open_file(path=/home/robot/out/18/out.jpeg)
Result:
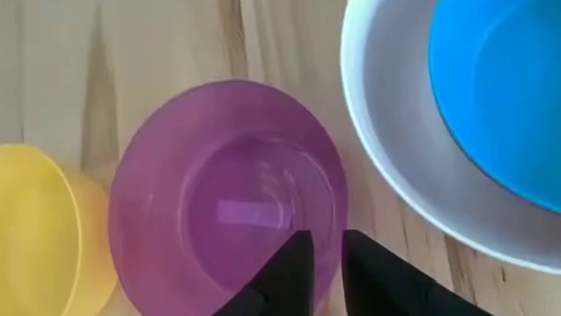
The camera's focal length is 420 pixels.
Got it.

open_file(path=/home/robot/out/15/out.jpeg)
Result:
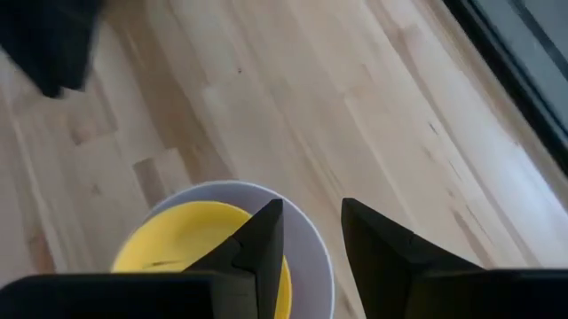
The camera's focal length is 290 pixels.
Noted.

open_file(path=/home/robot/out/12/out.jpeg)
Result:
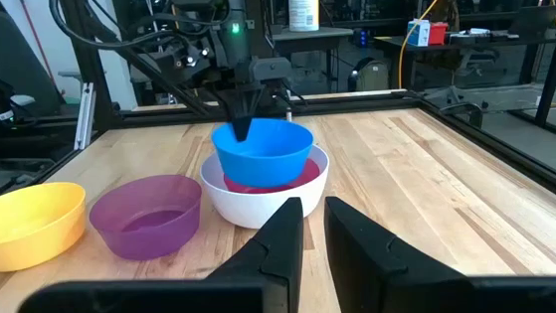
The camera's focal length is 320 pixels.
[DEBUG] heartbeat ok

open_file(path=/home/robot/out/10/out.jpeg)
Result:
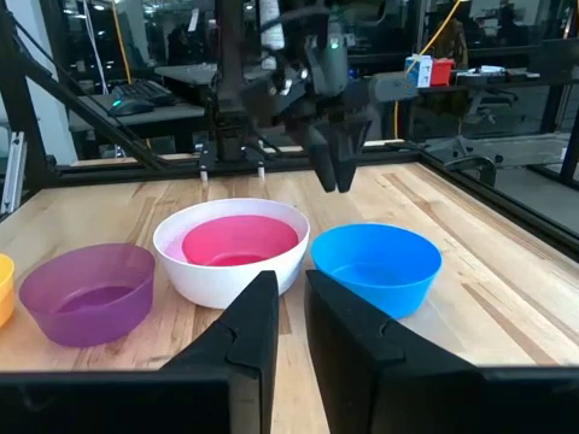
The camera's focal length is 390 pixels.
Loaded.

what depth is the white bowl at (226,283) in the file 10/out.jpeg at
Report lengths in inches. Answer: 12.9
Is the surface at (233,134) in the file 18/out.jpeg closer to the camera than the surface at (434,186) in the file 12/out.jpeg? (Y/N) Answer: Y.
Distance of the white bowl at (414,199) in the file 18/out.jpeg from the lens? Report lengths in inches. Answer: 5.5
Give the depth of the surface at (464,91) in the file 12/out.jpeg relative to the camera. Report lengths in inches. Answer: 136.2
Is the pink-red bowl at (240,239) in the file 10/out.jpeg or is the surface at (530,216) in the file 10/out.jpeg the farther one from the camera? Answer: surface at (530,216) in the file 10/out.jpeg
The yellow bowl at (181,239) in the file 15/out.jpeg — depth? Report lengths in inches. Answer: 8.5
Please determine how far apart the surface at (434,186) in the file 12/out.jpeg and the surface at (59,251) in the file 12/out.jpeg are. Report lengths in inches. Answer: 18.2
